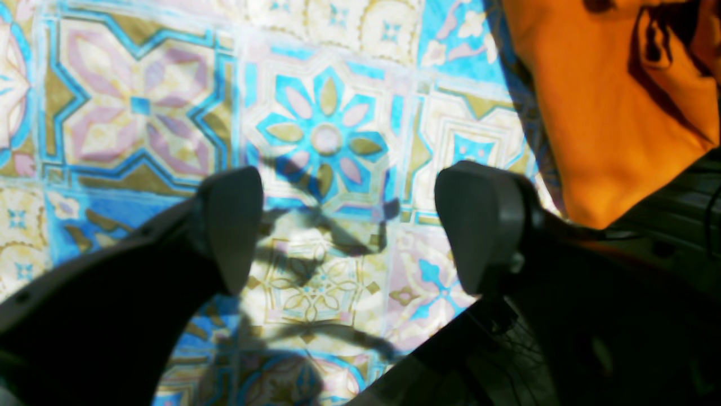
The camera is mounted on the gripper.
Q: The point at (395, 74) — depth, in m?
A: Maybe 0.171 m.
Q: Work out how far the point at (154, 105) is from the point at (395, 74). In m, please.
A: Straight line: 0.125 m.
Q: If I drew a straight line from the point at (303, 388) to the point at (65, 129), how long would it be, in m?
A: About 0.202 m apart.
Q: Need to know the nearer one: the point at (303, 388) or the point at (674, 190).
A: The point at (303, 388) is closer.
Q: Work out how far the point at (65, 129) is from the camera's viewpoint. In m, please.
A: Around 0.144 m.
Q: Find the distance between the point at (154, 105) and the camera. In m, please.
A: Depth: 0.150 m.
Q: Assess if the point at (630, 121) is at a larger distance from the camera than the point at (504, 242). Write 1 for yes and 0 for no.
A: 1
